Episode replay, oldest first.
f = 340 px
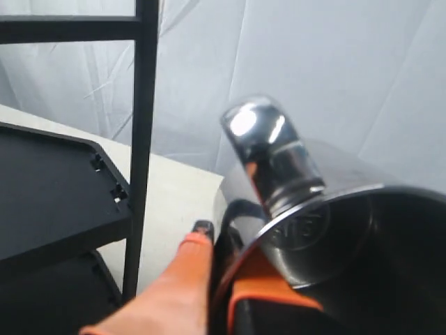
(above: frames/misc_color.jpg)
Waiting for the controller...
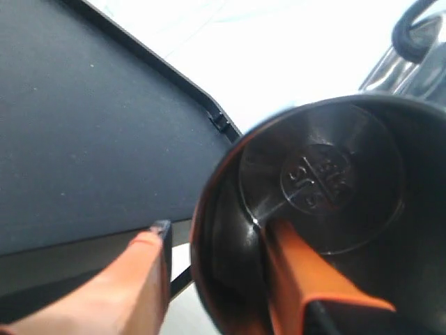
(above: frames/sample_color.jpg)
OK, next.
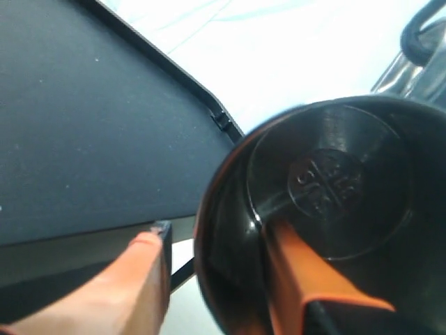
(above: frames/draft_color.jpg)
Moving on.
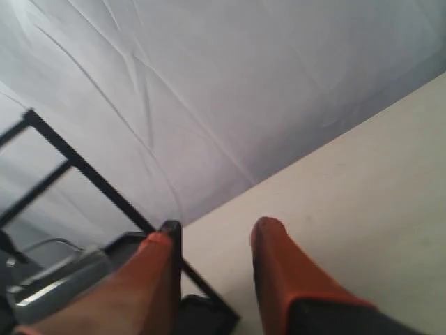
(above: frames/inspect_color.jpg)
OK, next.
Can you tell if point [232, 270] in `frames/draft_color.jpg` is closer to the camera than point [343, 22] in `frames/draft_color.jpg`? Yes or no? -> yes
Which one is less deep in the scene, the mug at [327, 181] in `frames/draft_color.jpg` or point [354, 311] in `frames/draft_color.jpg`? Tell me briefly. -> Going with point [354, 311] in `frames/draft_color.jpg`.
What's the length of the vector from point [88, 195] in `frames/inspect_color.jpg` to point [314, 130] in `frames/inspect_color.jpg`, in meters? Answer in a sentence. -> I'd say 0.553 m.
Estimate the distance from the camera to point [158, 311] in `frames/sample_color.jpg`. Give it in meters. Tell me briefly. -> Estimated at 0.099 m.
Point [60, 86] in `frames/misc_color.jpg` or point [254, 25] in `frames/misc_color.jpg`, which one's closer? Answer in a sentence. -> The closer one is point [254, 25] in `frames/misc_color.jpg`.
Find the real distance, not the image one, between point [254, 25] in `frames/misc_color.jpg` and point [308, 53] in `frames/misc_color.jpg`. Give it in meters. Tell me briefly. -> Straight line: 0.090 m.
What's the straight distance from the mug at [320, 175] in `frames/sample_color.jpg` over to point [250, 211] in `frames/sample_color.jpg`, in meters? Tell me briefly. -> Around 0.030 m, point to point.
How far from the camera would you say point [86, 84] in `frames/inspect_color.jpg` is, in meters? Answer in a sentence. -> The depth is 0.709 m.
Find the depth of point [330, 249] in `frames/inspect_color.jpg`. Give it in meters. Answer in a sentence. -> It's roughly 0.489 m from the lens.
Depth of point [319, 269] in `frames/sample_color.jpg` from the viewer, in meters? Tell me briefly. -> Close to 0.086 m.
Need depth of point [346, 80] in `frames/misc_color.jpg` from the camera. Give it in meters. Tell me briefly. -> 0.524 m or so.
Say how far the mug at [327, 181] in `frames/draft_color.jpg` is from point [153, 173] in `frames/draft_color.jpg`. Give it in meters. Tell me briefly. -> 0.077 m or so.
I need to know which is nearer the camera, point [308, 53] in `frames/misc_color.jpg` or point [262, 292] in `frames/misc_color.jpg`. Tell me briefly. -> Should be point [262, 292] in `frames/misc_color.jpg`.
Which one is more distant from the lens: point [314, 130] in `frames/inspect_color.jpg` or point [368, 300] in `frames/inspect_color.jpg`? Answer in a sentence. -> It would be point [314, 130] in `frames/inspect_color.jpg`.
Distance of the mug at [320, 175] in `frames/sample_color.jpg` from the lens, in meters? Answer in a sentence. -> It's roughly 0.130 m from the lens.
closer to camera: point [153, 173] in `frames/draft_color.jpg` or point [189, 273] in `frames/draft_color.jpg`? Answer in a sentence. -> Pretty sure it's point [153, 173] in `frames/draft_color.jpg`.
